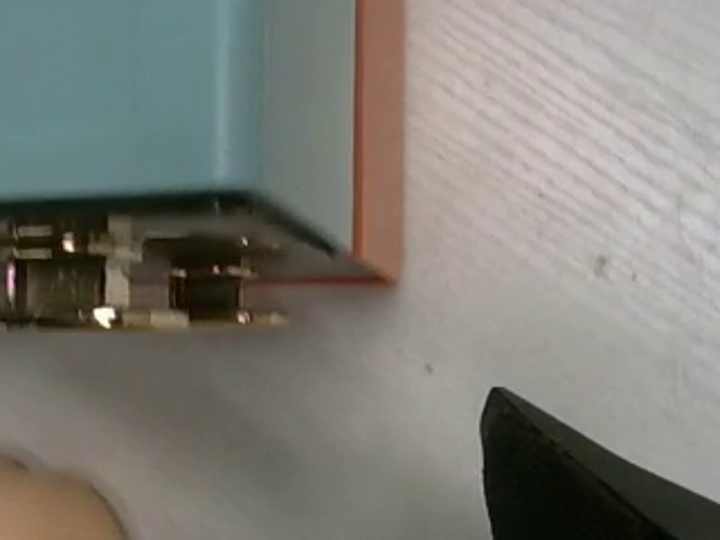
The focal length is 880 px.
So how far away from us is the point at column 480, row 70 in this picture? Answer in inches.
9.9 inches, roughly.
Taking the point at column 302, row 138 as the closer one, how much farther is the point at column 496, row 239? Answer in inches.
The point at column 496, row 239 is 4.5 inches farther back.
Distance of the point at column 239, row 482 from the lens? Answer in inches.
It's roughly 9.8 inches from the lens.
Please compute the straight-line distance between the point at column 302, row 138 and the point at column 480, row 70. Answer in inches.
Approximately 5.2 inches.
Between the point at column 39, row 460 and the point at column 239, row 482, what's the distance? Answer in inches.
They're about 2.6 inches apart.
